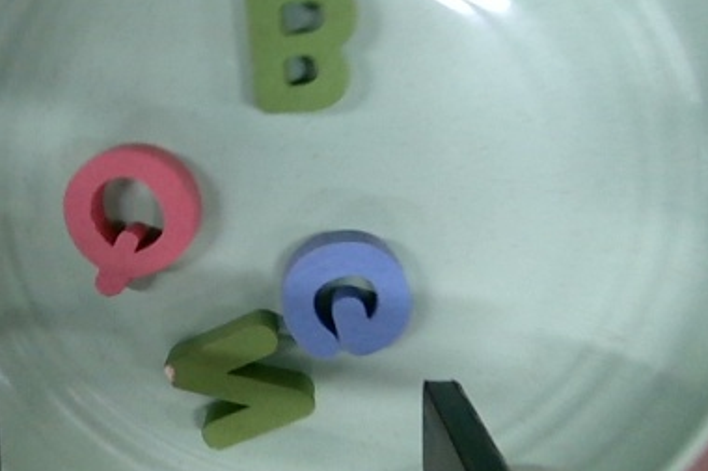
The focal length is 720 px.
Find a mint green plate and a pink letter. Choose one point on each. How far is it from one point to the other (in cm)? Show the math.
Mint green plate: at (561, 131), depth ≈ 16.6 cm
Pink letter: at (131, 252), depth ≈ 17.7 cm
Gap in the image plane ≈ 10.5 cm
Depth gap = 17.7 − 16.6 = 1.1 cm
Straight-line distance = √(gap in the image plane² + depth gap²) = √(10.5² + 1.1²) = 10.6 cm
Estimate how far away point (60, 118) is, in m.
0.175
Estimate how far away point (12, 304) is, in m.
0.181
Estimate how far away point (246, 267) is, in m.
0.182
